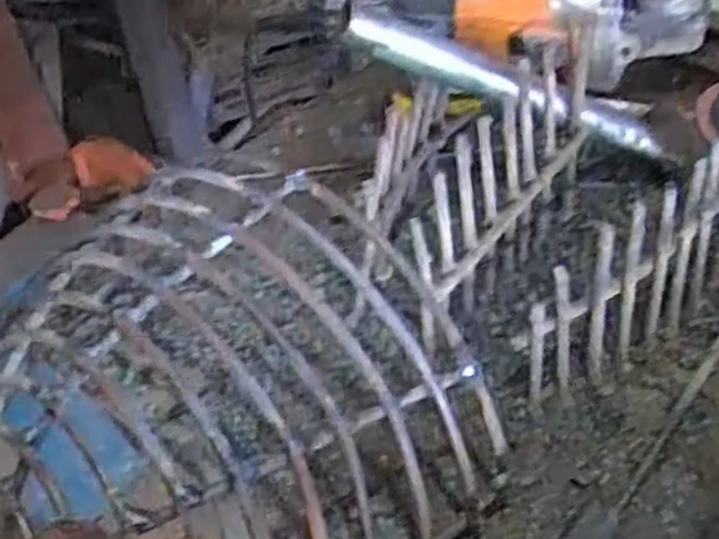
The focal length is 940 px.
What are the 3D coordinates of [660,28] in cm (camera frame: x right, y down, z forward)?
(18.9, -15.1, 58.5)

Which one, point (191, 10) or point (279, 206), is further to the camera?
point (191, 10)

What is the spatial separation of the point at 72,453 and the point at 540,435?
21.3 centimetres

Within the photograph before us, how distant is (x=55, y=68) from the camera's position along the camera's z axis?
1.61 metres

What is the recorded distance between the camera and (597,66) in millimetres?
601

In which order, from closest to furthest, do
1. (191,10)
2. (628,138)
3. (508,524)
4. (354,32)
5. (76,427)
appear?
(76,427)
(508,524)
(354,32)
(628,138)
(191,10)

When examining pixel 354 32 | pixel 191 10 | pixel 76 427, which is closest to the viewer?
pixel 76 427

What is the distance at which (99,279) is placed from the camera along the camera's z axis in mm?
394

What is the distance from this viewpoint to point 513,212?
1.574 feet

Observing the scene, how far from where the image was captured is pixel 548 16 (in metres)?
0.60

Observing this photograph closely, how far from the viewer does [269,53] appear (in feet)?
4.55

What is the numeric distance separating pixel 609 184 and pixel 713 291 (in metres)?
0.10

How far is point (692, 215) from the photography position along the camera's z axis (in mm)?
448

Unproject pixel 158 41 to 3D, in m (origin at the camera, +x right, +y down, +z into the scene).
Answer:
(-0.338, -0.384, 1.584)

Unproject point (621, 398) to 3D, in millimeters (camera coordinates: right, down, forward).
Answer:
(127, 62, 459)

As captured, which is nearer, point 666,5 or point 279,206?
point 279,206

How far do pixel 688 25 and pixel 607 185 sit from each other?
0.12 metres

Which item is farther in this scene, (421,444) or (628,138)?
(628,138)

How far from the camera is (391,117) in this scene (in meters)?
0.48

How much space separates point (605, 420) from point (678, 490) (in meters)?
0.05

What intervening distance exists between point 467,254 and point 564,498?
0.12 metres

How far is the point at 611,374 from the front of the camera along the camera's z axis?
46.5 centimetres

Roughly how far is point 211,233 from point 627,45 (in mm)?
332
